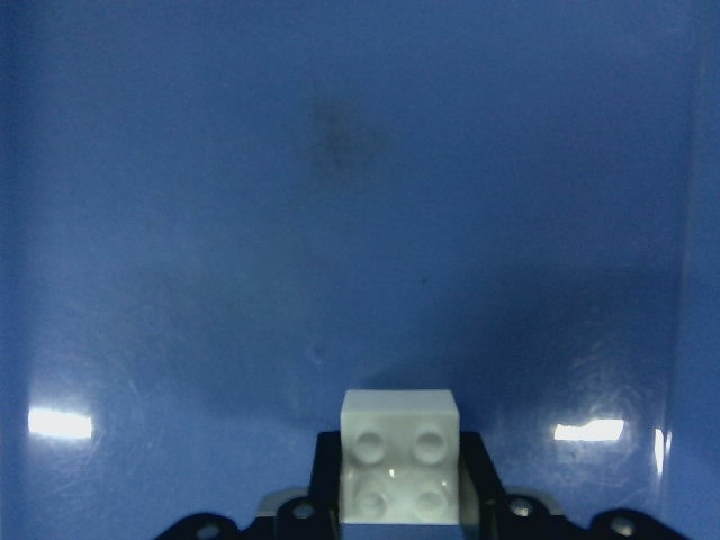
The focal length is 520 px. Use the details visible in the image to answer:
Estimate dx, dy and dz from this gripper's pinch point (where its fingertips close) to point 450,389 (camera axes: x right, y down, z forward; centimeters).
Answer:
(1.5, -2.0, 0.4)

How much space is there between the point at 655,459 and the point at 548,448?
0.108ft

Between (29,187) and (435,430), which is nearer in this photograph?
(435,430)

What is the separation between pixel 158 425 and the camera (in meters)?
0.172

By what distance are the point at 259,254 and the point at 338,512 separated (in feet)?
0.262

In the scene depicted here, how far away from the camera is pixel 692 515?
0.153 m

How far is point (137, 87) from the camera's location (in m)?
0.162

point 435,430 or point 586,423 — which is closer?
point 435,430

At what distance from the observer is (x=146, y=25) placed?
16.0 cm

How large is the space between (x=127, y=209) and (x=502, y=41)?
0.413ft

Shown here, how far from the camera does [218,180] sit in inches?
6.42

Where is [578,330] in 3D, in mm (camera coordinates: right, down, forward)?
(66, 18, 160)

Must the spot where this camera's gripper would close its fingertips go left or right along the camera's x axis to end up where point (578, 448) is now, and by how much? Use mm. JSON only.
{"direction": "right", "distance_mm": 55}

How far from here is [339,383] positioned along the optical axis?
0.546ft

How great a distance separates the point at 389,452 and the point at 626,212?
0.099 meters

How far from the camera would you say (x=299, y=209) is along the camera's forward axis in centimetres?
16.2

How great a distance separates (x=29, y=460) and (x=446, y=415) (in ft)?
0.465

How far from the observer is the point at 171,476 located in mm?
173

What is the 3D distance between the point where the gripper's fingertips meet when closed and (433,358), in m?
0.032

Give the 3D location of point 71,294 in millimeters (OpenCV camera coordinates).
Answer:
(-95, 7, 170)

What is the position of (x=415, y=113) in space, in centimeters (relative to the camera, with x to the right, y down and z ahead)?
(1.6, -4.8, 15.7)

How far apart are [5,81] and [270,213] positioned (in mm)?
94

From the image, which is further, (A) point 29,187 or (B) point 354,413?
(A) point 29,187

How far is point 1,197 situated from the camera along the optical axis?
0.551 ft

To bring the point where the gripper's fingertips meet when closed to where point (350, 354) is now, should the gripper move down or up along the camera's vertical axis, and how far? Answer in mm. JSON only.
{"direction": "up", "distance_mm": 31}
